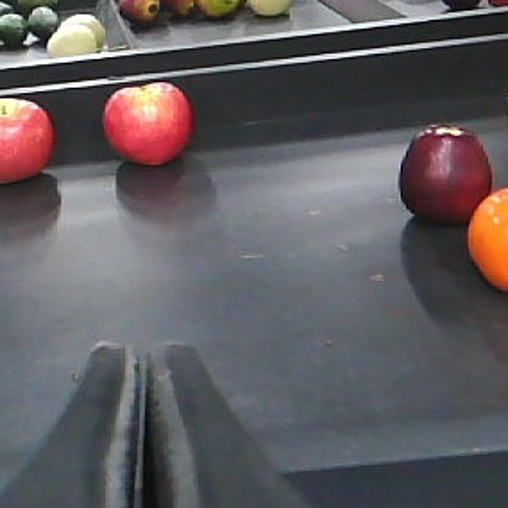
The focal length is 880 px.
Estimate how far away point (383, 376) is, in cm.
57.7
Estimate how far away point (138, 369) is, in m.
0.106
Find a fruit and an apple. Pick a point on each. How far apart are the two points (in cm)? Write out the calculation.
Fruit: pixel (444, 170), depth ≈ 73.8 cm
Apple: pixel (8, 136), depth ≈ 94.0 cm
Offset in the image plane ≈ 39.6 cm
Depth offset = 94.0 - 73.8 = 20.2 cm
Straight-line distance = √(offset in the image plane² + depth offset²) = √(39.6² + 20.2²) = 44.5 cm
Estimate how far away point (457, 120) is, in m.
1.016
